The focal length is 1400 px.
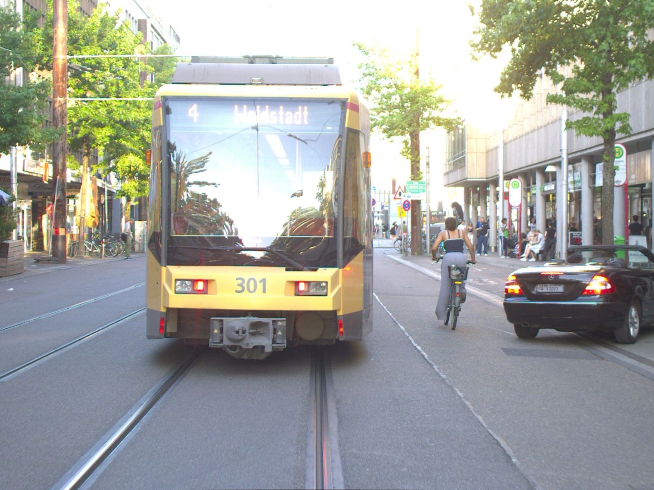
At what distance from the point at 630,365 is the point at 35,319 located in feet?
33.2

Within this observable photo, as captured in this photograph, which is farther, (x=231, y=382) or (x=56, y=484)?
(x=231, y=382)

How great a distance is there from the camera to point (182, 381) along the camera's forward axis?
44.1ft

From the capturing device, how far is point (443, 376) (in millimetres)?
14309

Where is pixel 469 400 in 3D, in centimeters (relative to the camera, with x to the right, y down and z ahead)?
(127, 138, 1254)

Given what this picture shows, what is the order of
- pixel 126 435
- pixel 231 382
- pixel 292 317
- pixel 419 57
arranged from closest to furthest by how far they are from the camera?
pixel 126 435, pixel 231 382, pixel 292 317, pixel 419 57

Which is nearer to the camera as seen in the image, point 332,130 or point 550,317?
point 332,130

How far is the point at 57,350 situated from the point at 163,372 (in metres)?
2.87

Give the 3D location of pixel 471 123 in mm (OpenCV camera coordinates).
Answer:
(7375, -6165, 71303)

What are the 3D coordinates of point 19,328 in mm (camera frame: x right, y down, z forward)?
(-4470, 1203, 20260)

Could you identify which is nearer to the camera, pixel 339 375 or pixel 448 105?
pixel 339 375

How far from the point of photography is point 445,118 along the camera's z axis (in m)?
71.8

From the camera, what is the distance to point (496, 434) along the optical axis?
413 inches

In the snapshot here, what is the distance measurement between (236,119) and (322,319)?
2.23 m

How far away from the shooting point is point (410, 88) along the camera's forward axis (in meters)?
71.7

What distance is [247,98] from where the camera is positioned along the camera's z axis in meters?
14.4

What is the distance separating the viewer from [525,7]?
24138 mm

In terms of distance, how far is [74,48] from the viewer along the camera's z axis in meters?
50.2

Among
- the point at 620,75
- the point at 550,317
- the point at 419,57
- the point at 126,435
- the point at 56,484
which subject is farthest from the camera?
the point at 419,57

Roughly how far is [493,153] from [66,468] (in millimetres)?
66430

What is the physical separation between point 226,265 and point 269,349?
102 cm

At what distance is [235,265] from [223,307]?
45 cm

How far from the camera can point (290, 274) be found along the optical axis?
13817 mm
